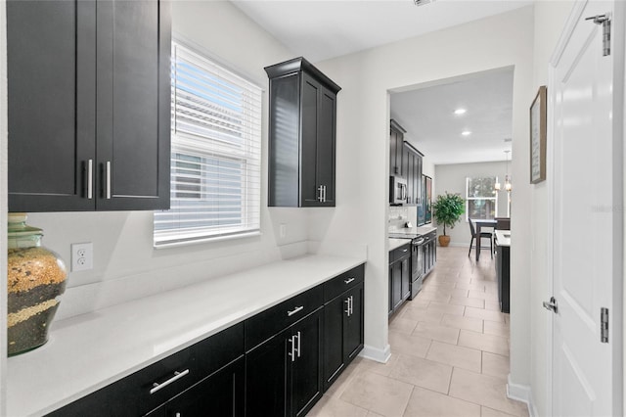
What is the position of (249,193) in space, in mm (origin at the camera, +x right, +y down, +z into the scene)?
(-514, -124, 2465)

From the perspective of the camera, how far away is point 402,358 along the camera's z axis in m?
2.78

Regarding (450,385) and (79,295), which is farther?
(450,385)

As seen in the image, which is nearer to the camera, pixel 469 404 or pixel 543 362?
pixel 543 362

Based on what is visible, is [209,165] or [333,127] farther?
[333,127]

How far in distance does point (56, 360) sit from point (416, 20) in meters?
2.89

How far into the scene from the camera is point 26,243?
3.43 feet

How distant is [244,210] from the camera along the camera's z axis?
2428 millimetres

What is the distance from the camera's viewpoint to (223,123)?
7.22 ft

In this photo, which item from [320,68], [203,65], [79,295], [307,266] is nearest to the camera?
[79,295]

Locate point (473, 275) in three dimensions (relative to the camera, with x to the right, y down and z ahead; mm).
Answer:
(3203, 1334, 6020)

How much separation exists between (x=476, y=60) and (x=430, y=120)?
2.56 meters

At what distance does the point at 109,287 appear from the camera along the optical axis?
1.49 meters

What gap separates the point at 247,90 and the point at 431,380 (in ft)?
9.02

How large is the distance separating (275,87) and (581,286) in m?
2.29

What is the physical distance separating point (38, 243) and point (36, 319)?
0.26m

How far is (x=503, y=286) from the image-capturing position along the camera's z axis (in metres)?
4.02

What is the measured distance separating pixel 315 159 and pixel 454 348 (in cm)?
230

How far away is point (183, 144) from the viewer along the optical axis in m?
1.89

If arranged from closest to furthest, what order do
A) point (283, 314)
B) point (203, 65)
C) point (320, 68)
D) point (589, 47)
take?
point (589, 47), point (283, 314), point (203, 65), point (320, 68)

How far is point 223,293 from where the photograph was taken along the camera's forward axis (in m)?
1.74

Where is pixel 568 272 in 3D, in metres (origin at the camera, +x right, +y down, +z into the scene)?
(1.06, 0.27, 1.26)

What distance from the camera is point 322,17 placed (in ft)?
7.63
